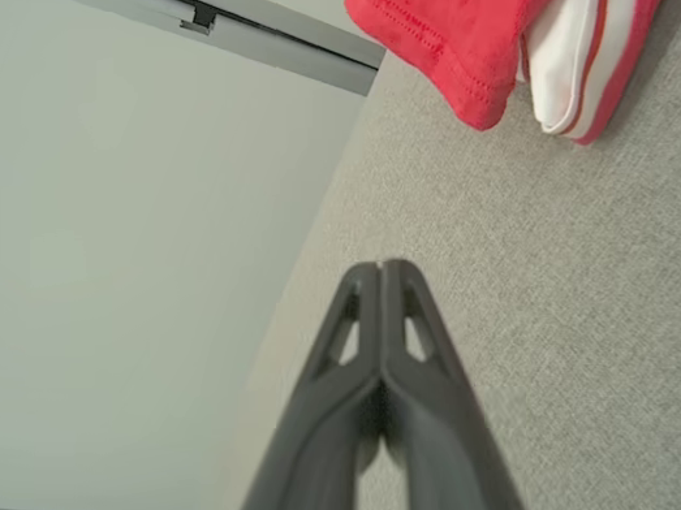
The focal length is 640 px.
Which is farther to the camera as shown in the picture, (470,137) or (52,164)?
(52,164)

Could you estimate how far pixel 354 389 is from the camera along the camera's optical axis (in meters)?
0.080

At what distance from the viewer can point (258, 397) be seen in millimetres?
546

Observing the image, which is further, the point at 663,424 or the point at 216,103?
the point at 216,103

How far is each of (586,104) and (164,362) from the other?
982 mm

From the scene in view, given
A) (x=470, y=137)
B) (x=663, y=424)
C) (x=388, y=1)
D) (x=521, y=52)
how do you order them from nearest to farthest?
1. (x=663, y=424)
2. (x=521, y=52)
3. (x=388, y=1)
4. (x=470, y=137)

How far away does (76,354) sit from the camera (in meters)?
1.049

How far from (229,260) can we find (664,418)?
0.847 meters

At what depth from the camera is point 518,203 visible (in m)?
0.264

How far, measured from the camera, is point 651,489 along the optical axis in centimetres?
19.0

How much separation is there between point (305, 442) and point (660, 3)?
0.687 feet

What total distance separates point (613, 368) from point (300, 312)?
0.312 meters

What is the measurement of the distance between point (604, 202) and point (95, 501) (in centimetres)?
127.8

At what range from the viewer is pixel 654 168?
20.5 cm

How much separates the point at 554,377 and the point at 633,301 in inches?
1.65

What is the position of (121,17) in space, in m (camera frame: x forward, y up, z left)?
(0.766, 0.286, 0.262)

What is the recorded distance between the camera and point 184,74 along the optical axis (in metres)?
0.817

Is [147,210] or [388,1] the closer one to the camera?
[388,1]

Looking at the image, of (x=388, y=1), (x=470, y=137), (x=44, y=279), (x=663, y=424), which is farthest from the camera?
(x=44, y=279)

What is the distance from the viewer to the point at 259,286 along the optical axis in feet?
3.371

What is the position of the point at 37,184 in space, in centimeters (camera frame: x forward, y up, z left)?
(86.9, 9.6, 40.7)

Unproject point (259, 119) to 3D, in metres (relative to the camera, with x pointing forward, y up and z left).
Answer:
(0.867, 0.184, 0.108)

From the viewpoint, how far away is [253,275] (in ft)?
3.324
